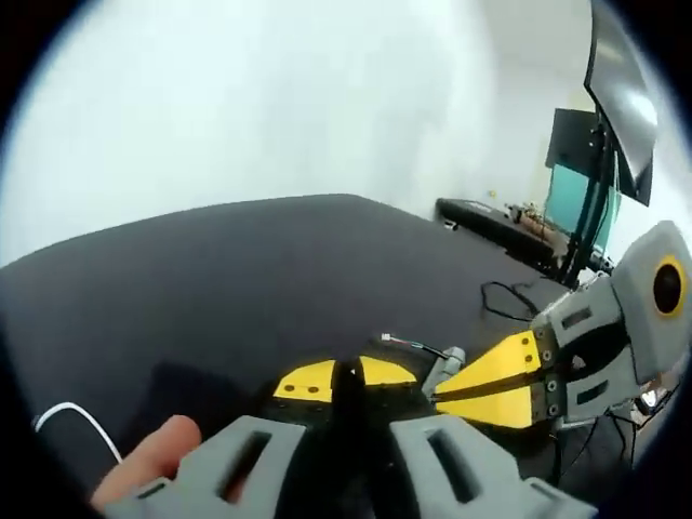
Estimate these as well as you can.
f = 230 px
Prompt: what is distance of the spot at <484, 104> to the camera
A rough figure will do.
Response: Close to 1103mm.

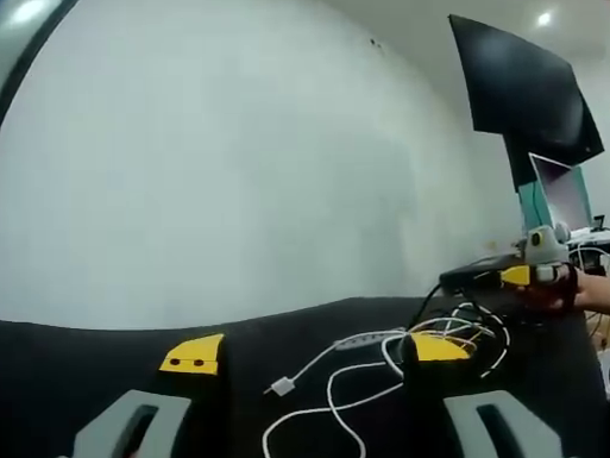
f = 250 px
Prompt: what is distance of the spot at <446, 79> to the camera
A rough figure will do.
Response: Close to 1792mm.

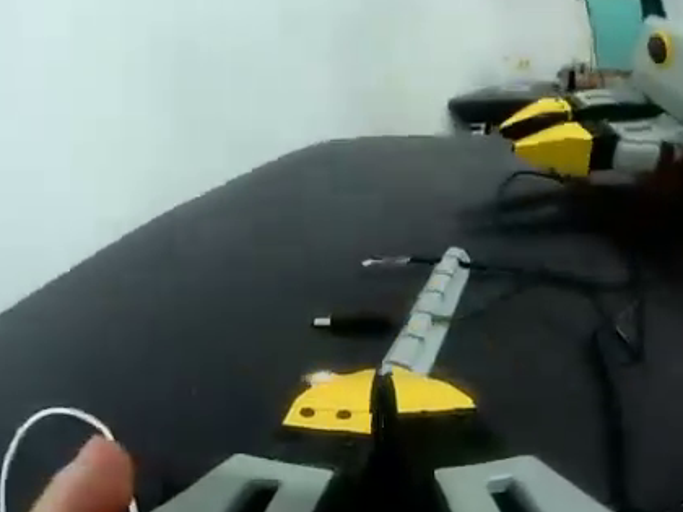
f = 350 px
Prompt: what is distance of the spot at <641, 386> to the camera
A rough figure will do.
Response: Close to 92mm.

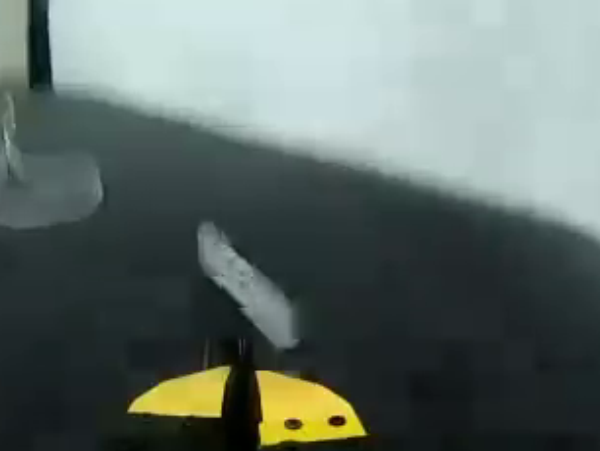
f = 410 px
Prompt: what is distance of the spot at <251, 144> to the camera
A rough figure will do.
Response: Close to 664mm.

